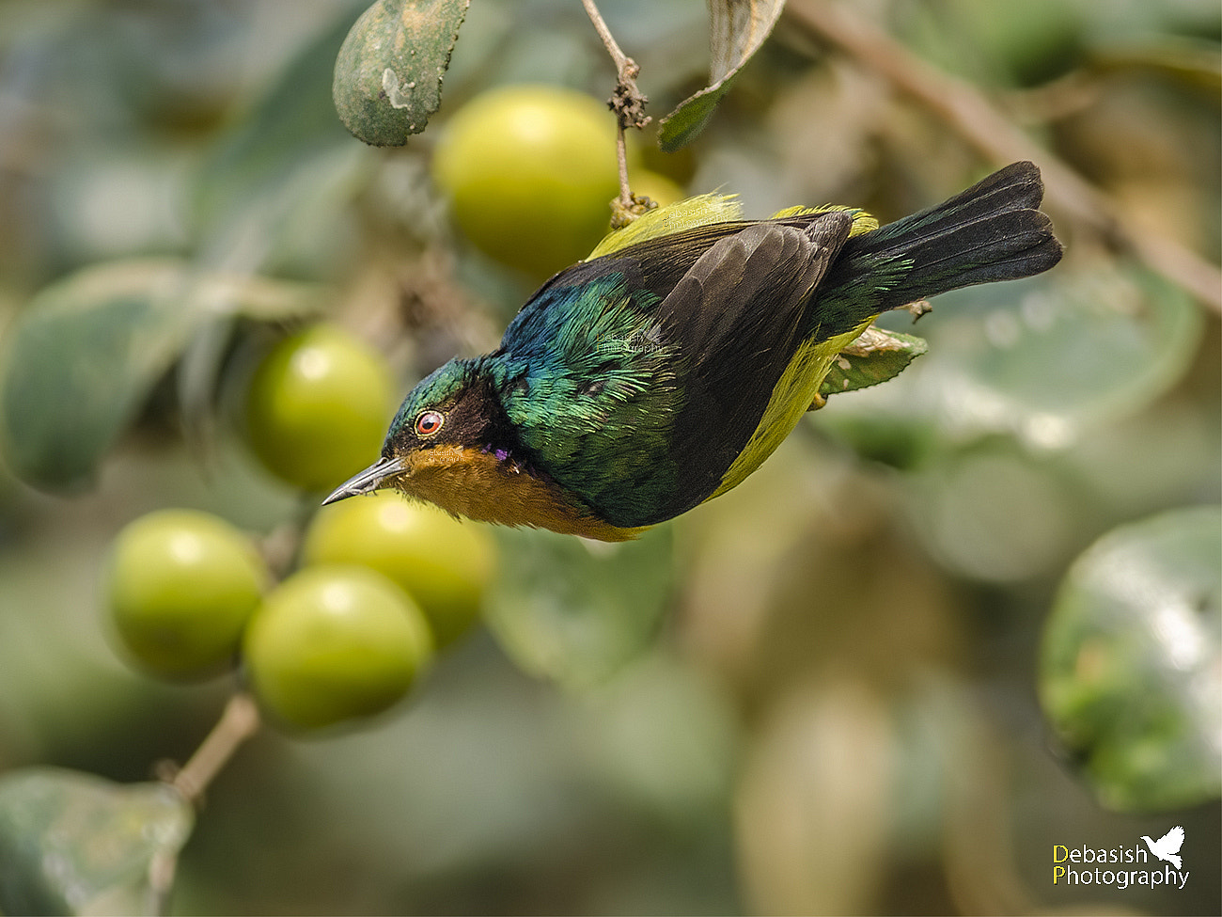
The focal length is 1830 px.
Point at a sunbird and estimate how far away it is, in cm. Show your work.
Position in the image: (686, 355)
Endpoints: (325, 501), (1041, 191)
Size in pixels = √((1041 − 325)² + (501 − 191)²) = 780 px
True size ≈ 10.0 cm
Distance from the camera = focal length × true size ÷ size in pixels = 1830 × 10.0 ÷ 780 = 23.5 cm
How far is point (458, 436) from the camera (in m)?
0.245
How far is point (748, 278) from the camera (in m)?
0.225
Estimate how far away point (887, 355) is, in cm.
24.7
